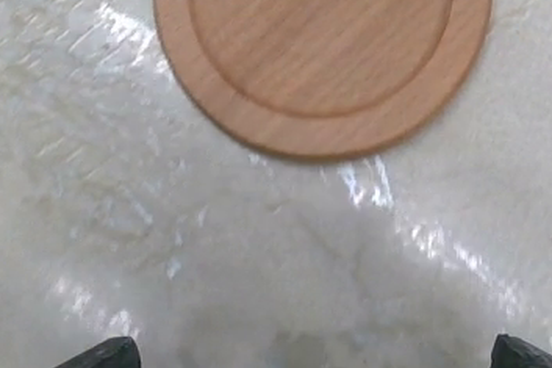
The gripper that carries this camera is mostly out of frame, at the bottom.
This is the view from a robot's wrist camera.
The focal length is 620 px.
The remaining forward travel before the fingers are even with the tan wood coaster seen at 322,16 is 0.07 m.
